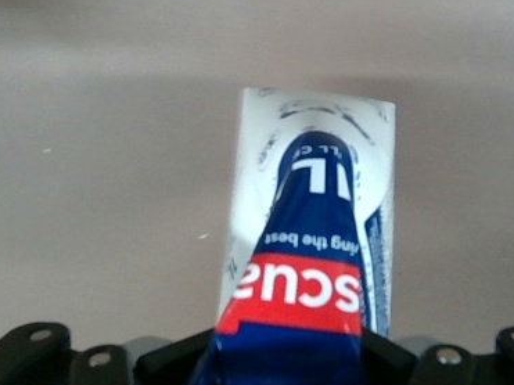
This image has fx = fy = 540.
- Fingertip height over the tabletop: 0.250 meters
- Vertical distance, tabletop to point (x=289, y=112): 0.192 meters
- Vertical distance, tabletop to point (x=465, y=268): 0.000 meters
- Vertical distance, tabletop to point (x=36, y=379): 0.308 meters
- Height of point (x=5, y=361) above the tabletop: 0.309 meters
